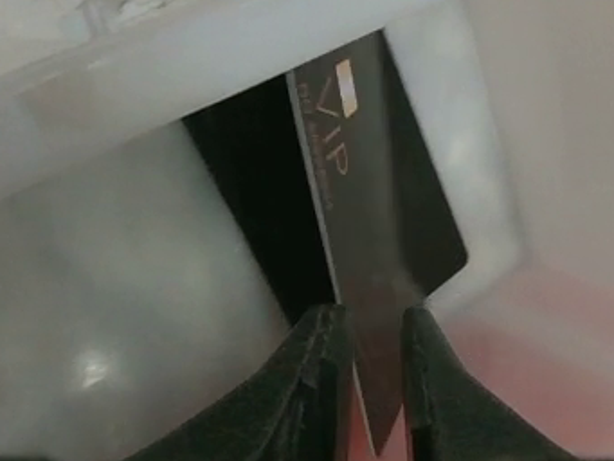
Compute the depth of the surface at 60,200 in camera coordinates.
That's 0.160 metres.

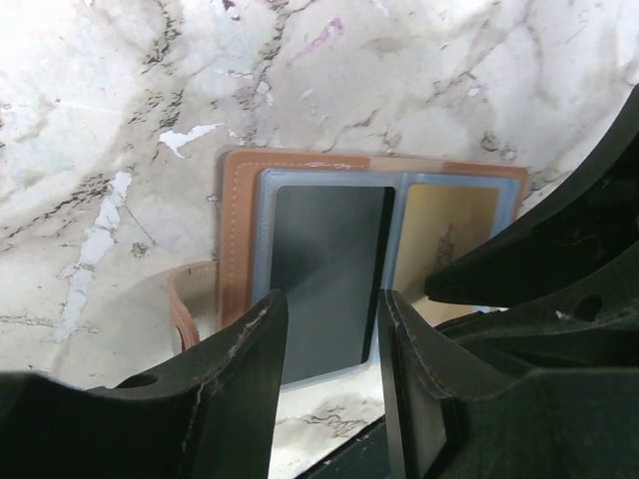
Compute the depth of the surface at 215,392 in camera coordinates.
That's 0.068 metres.

